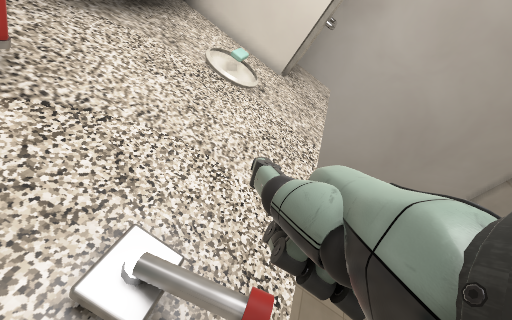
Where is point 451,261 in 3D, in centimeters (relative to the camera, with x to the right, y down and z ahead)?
(4.0, 2.1, 5.1)

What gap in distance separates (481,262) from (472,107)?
1514mm

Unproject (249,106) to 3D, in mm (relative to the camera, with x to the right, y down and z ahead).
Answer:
(-15, -122, 563)

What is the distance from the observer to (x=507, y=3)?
95.8cm

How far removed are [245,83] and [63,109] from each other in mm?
388

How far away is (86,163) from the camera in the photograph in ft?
0.90

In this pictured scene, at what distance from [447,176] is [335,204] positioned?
163.9 cm

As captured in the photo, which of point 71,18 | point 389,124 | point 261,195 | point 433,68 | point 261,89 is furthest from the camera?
point 389,124

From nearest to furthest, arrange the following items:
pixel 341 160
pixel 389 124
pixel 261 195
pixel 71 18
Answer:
1. pixel 261 195
2. pixel 71 18
3. pixel 389 124
4. pixel 341 160

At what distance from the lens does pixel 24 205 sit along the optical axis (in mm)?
218

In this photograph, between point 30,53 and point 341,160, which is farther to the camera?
point 341,160

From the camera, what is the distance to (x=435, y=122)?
1245mm

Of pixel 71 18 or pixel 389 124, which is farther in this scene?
pixel 389 124

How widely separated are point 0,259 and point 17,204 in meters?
0.05

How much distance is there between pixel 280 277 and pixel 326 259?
25.6 centimetres

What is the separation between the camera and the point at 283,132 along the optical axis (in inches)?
22.43

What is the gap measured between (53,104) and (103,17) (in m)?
0.28

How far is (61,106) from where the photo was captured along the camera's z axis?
0.991 feet

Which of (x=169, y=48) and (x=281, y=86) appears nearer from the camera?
(x=169, y=48)

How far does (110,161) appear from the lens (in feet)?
0.95

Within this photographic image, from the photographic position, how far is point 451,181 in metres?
1.37

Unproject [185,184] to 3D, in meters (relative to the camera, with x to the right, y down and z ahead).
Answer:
(-0.093, 0.032, 0.326)

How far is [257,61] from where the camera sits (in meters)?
0.79
